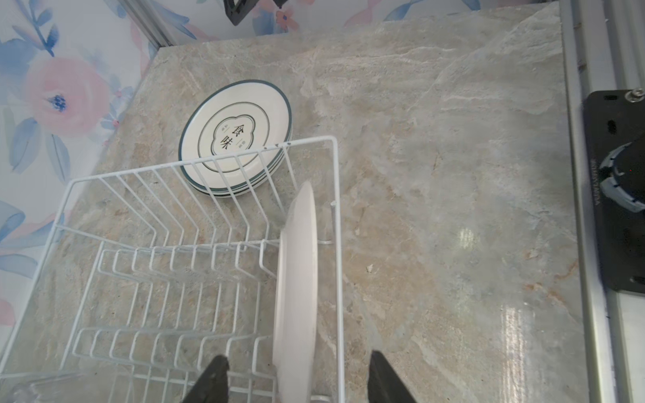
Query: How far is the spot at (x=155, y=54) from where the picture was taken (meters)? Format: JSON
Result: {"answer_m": 0.614}
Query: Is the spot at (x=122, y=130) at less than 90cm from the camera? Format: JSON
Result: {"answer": true}
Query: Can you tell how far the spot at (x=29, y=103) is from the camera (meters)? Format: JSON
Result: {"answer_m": 0.398}
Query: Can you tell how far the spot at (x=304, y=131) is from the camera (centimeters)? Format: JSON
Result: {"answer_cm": 39.9}
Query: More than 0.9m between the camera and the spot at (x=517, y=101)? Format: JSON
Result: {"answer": false}
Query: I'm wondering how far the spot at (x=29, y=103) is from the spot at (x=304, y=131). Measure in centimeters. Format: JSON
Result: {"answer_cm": 46.0}
